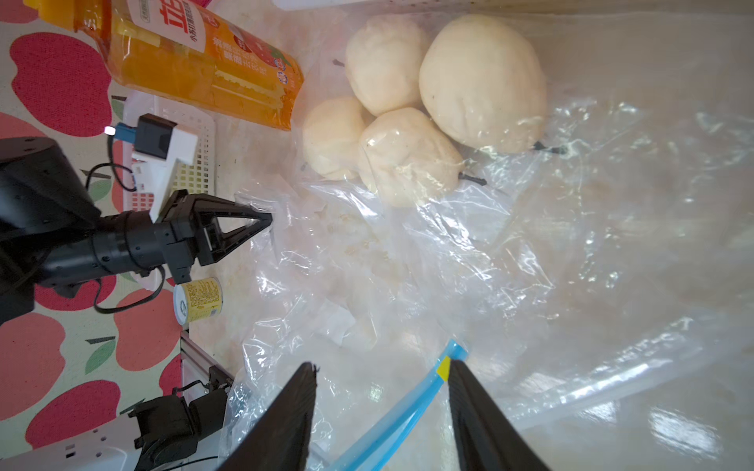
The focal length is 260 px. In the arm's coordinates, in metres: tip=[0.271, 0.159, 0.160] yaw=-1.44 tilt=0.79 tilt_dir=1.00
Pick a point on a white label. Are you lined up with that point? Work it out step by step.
White label: at (171, 18)
Where the gripper would land if lowered straight down: (493, 297)
Gap right in the image ≈ -0.239 m
Gap up in the image ≈ 0.229 m
Image right, in the arm's axes = (cos(yaw), sin(yaw)) = (cos(-1.44), sin(-1.44)) = (0.130, -0.991)
Image up, in the arm's axes = (-sin(yaw), cos(yaw)) = (0.991, 0.130)
Move = gap right * image right + gap up * image up = -0.239 * (0.130, -0.991) + 0.229 * (0.991, 0.130) = (0.196, 0.267) m
Target = tip + move = (0.271, 0.159) + (0.196, 0.267) = (0.467, 0.426) m
Distance to move = sqrt(0.196^2 + 0.267^2) = 0.331 m
Lined up (within 0.02 m)? 0.331 >= 0.02, so no
